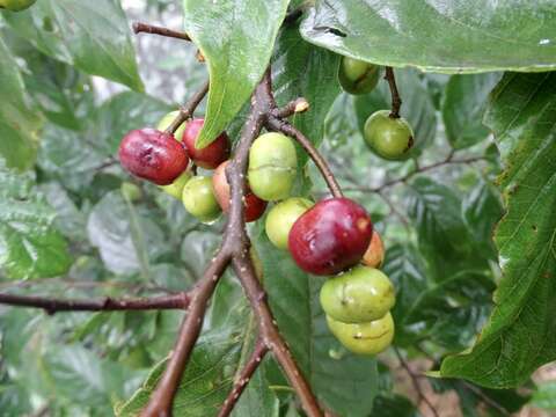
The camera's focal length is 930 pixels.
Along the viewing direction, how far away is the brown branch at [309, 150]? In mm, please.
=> 166 millimeters
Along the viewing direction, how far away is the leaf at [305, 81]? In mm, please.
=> 206 millimeters
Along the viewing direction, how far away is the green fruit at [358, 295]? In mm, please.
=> 168 millimeters
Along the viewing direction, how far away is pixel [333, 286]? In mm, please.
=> 173 millimeters
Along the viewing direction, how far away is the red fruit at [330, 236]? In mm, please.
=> 159 millimeters
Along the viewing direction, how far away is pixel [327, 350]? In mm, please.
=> 247 millimeters
